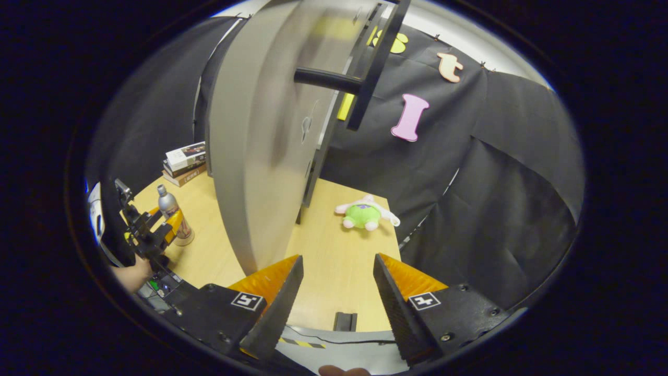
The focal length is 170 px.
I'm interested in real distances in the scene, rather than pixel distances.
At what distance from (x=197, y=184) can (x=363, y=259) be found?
633 mm

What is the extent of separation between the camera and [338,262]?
1.356ft

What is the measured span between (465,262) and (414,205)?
1.689ft

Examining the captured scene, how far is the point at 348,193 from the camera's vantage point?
693 mm

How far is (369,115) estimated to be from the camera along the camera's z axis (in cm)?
72.6

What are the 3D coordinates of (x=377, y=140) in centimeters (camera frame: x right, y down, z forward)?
(21.1, -29.3, 78.0)

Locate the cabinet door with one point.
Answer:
[261,146]

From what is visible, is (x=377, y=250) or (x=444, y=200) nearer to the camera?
(x=377, y=250)

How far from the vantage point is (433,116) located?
26.50 inches

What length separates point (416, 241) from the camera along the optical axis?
1.014 m

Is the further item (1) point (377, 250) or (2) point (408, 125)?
(2) point (408, 125)

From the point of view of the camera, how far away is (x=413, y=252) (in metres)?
1.016

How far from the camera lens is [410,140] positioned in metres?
0.755

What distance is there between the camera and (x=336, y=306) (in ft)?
0.971

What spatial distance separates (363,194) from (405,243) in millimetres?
704

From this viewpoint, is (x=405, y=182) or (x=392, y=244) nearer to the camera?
(x=392, y=244)

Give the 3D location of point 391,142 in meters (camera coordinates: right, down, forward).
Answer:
(0.285, -0.281, 0.778)

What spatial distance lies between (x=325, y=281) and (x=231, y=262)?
0.230 m
